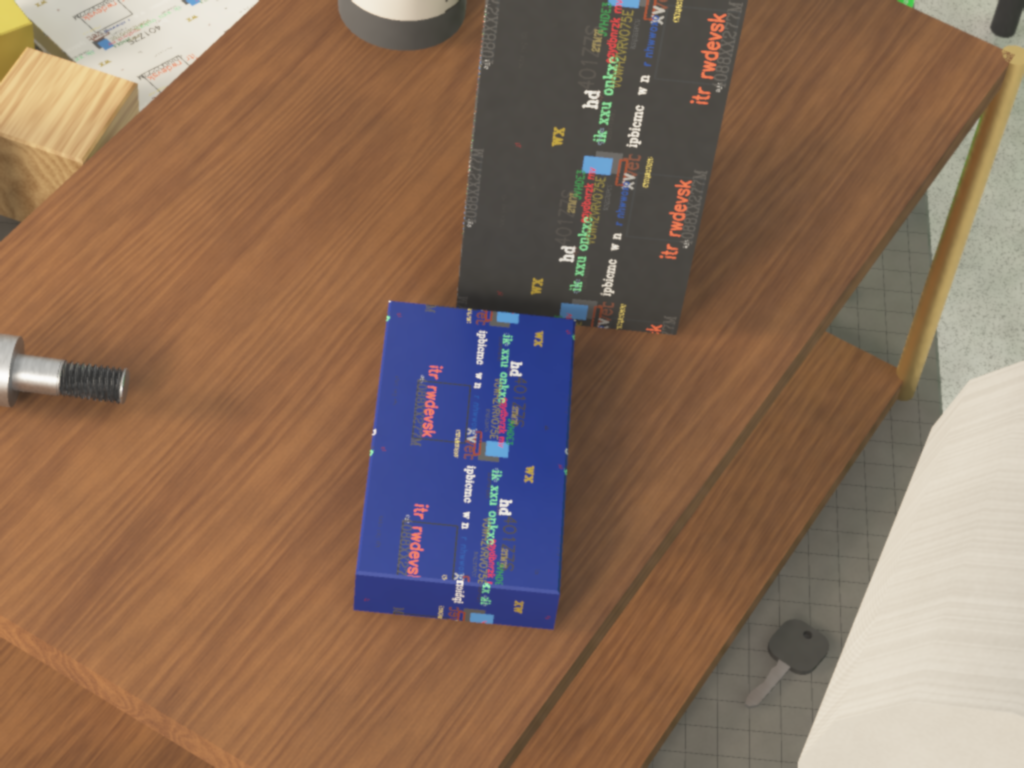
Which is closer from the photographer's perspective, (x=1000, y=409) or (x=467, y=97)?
(x=1000, y=409)

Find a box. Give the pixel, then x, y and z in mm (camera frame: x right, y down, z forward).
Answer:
[468, 467], at (-13, 26, 752)

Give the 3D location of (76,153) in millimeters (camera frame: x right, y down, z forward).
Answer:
(-189, -100, 1055)

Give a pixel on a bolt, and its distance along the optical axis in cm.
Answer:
[55,376], 76.6 cm

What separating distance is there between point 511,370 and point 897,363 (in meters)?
0.359

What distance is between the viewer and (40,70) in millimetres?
1085

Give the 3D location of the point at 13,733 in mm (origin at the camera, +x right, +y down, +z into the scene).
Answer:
(-189, 132, 921)

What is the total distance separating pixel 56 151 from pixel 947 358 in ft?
4.641

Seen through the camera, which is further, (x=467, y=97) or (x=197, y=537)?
(x=467, y=97)

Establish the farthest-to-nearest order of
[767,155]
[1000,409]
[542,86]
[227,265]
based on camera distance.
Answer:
[767,155] → [227,265] → [542,86] → [1000,409]

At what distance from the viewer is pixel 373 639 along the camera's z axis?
2.408ft

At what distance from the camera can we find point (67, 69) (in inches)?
42.77

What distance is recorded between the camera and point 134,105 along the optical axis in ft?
3.581

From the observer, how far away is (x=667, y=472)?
784 millimetres

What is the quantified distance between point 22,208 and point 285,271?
0.306 metres

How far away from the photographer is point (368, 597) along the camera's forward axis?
2.406ft

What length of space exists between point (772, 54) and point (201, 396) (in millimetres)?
267

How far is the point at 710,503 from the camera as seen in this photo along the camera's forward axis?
3.337 feet

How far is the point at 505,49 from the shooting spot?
0.723m
